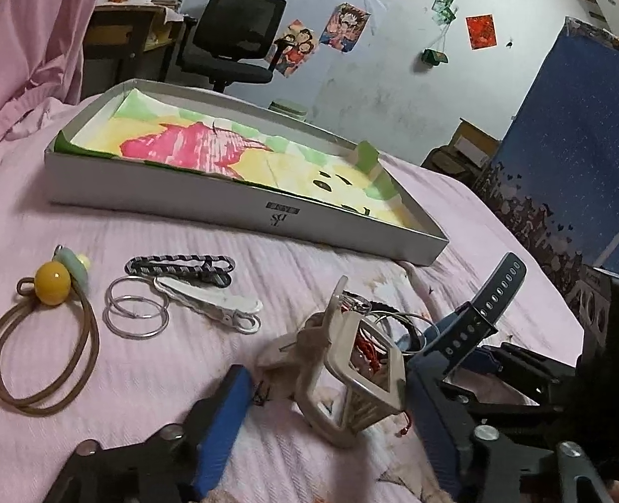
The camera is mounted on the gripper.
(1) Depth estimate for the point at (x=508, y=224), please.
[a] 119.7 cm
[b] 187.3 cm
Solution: a
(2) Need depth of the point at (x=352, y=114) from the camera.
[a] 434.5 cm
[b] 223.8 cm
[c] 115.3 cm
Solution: b
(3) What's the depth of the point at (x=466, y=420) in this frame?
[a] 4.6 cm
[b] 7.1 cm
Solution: b
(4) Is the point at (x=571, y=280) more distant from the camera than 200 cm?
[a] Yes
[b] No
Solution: b
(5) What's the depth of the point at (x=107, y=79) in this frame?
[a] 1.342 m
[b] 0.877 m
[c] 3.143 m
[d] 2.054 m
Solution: a
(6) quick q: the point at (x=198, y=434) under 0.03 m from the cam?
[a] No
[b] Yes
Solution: a
